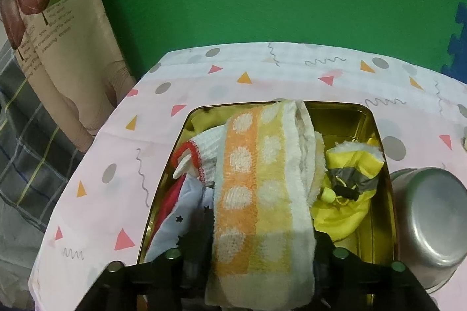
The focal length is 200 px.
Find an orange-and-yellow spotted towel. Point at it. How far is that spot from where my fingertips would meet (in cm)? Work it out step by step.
Where the fingertips would meet: at (255, 215), depth: about 13.1 cm
Orange-and-yellow spotted towel: at (264, 243), depth: about 8.2 cm
Ahead = object depth - fingertip depth = 8.2 - 13.1 = -4.9 cm
Right of the fingertips: about 0.4 cm
Down from the fingertips: about 0.0 cm
Total distance = sqrt(ahead^2 + right^2 + down^2) = sqrt((-4.9)^2 + 0.4^2 + 0.0^2) = 4.9 cm
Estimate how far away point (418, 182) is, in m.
0.12
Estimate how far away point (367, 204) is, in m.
0.13
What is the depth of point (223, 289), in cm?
7.4
